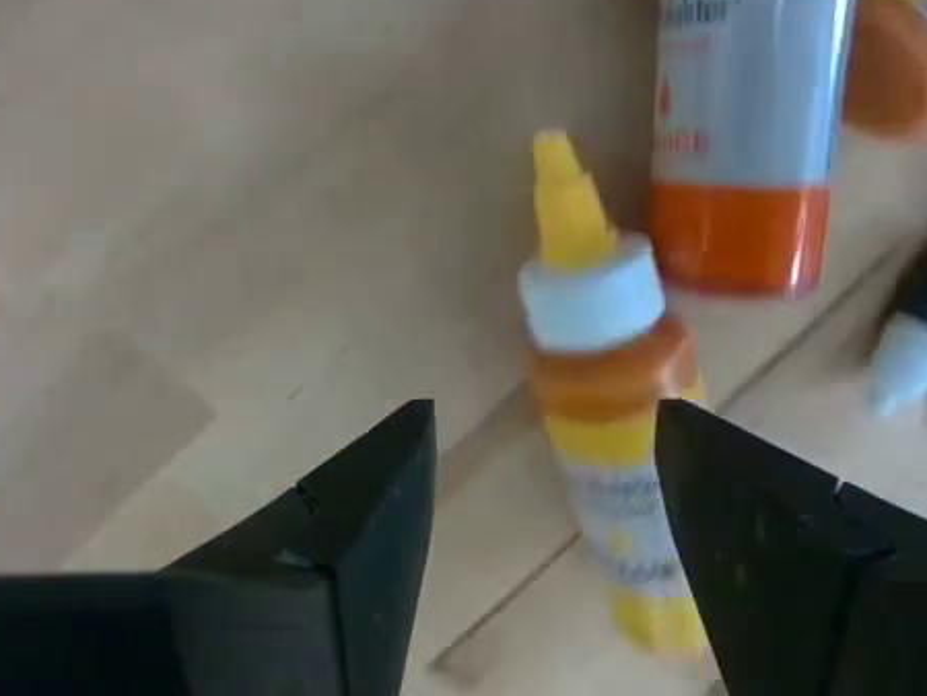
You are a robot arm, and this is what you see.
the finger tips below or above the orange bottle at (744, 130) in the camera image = below
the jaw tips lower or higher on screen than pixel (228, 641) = higher
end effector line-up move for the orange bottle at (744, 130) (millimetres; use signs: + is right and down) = [+35, -46]
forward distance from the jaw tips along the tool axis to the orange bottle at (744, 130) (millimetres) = 32
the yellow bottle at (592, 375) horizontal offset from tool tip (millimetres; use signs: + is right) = +8
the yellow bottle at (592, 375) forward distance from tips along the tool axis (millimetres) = 24
